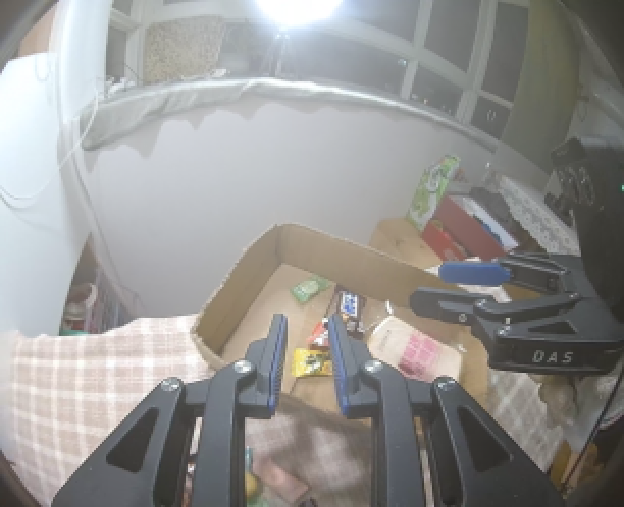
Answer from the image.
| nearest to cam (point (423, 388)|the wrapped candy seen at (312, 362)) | point (423, 388) |
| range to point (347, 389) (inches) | 2.8 |
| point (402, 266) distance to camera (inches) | 9.9 |
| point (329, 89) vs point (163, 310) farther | point (163, 310) |
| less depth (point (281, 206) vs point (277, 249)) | point (277, 249) |
